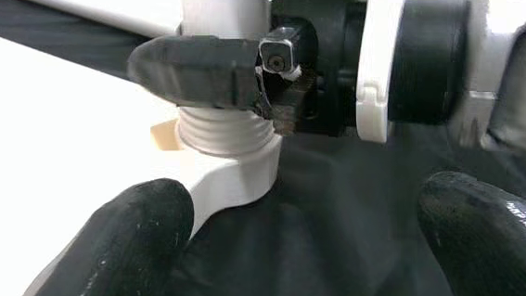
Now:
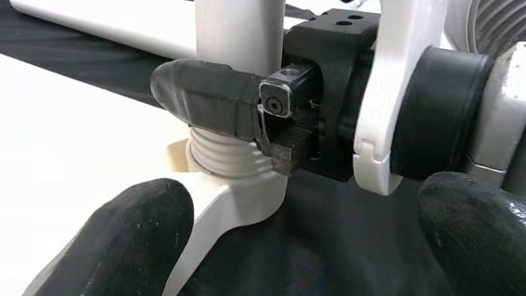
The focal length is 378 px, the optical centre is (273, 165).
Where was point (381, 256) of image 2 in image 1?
[376, 233]
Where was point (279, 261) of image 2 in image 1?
[273, 237]
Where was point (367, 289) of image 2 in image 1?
[361, 265]
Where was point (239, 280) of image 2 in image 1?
[233, 256]
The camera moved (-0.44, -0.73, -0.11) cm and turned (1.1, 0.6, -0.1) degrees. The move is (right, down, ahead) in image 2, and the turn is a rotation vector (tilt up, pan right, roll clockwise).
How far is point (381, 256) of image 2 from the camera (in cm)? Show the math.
Match in image 1: (376, 233)
Lens distortion: small
Without the rotation = (376, 233) rotated by (-1.1, -0.6, 0.1) degrees = (372, 240)
Shift in y = 240 - 256 = -16 px
Pixels from centre = 240 - 165 = 75 px
Depth = (focal length × move down - pixels from centre × move ahead) / shift = (378 × (-0.73) - 75 × (-0.11)) / (-16) = (-275.94 - (-8.25)) / (-16) = -267.69 / (-16) = 16.7 cm
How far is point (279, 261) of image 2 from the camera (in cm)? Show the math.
Match in image 1: (273, 237)
Lens distortion: small
Without the rotation = (273, 237) rotated by (-1.1, -0.6, 0.1) degrees = (269, 245)
Shift in y = 245 - 261 = -16 px
Pixels from centre = 245 - 165 = 80 px
Depth = (focal length × move down - pixels from centre × move ahead) / shift = (378 × (-0.73) - 80 × (-0.11)) / (-16) = (-275.94 - (-8.8)) / (-16) = -267.14 / (-16) = 16.7 cm
